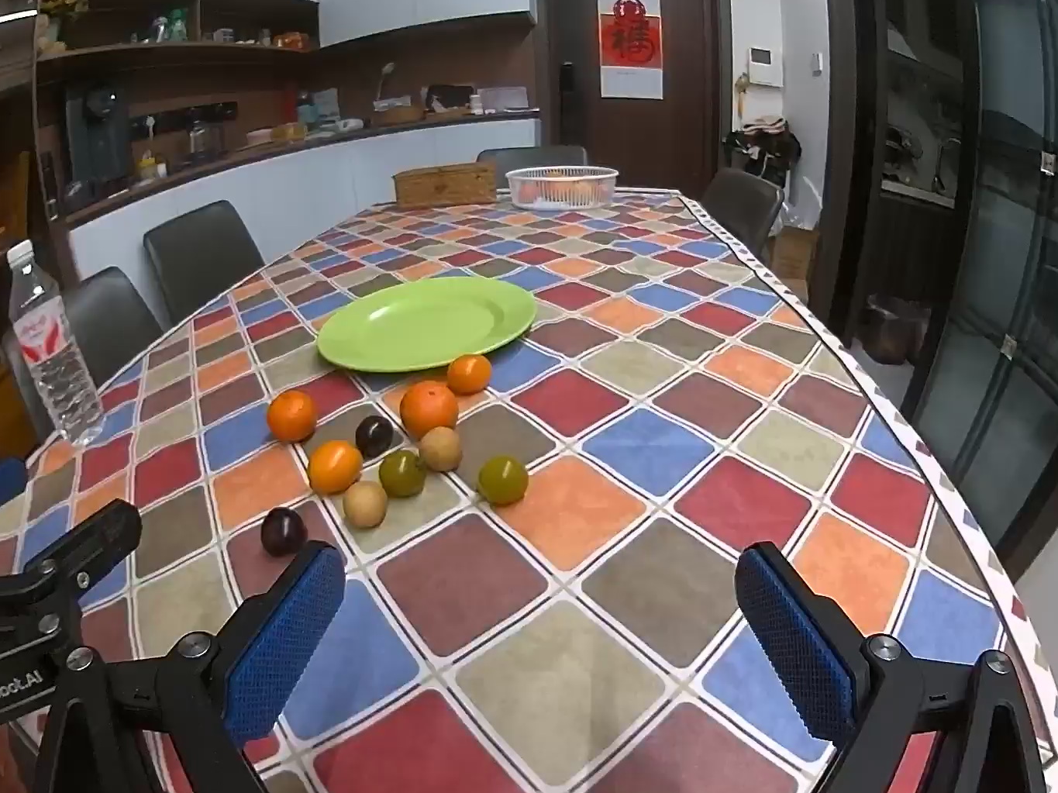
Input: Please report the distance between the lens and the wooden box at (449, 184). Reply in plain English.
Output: As far as I can tell, the wooden box at (449, 184) is 1075 mm from the camera.
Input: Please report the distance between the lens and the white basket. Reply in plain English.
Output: As far as I can tell, the white basket is 953 mm from the camera.
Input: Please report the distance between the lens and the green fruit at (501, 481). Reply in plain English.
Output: As far as I can tell, the green fruit at (501, 481) is 263 mm from the camera.
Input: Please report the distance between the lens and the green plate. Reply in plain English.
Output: As far as I can tell, the green plate is 473 mm from the camera.
